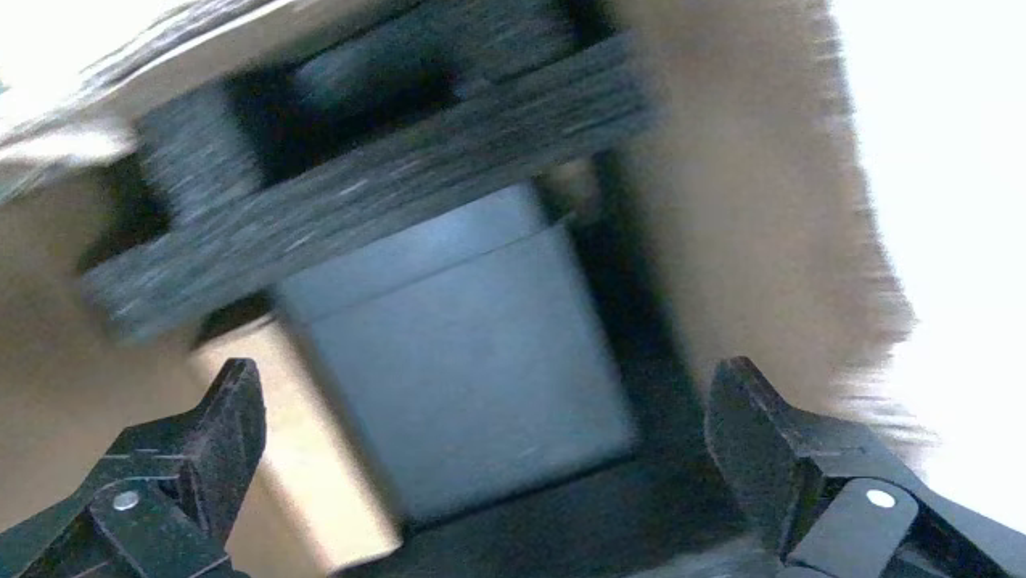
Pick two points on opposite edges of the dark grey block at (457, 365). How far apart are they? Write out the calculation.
Physical size: about 16.6 cm
Edge pixels: (337, 415), (594, 310)
Apparent size = sqrt((594 - 337)^2 + (415 - 310)^2) = 278 px
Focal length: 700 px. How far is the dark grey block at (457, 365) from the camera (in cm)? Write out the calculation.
Depth = focal length * physical size / apparent size = 700 * 16.6 / 278 = 41.8 cm
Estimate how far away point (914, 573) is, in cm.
9.8
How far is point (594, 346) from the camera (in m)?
0.403
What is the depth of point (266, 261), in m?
0.265
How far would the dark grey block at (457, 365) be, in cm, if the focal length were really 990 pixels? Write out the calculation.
Depth = focal length * physical size / apparent size = 990 * 16.6 / 278 = 59.1 cm
